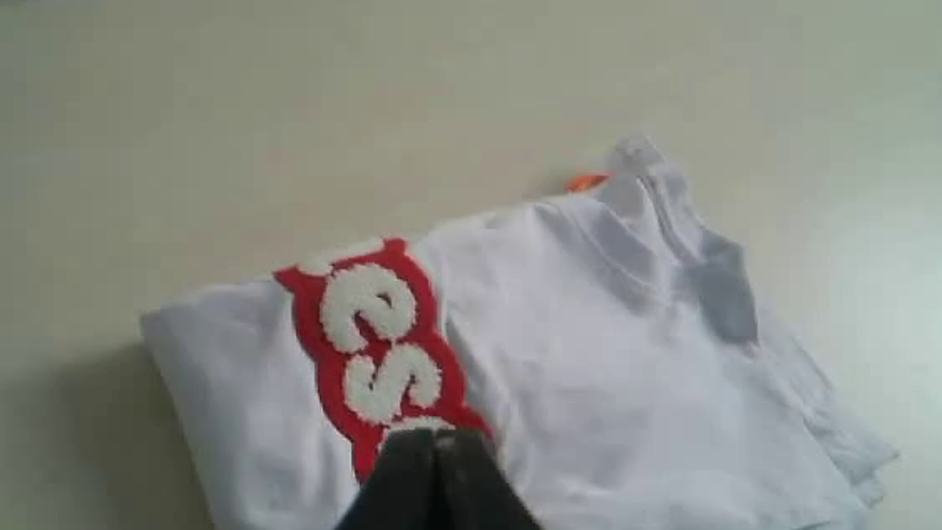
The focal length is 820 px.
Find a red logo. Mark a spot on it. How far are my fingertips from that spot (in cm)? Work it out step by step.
Where the fingertips would meet: at (436, 491), depth ≈ 12.0 cm
Red logo: at (380, 351), depth ≈ 37.8 cm
Forward = object depth - fingertip depth = 37.8 - 12.0 = 25.8 cm
Right of the fingertips ≈ -2.2 cm
Down from the fingertips ≈ 0.5 cm
Total distance = √(forward² + right² + down²) = √(25.8² + (-2.2)² + 0.5²) = 25.9 cm
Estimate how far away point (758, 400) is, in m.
0.430
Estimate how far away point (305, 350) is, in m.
0.365
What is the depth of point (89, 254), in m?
0.415
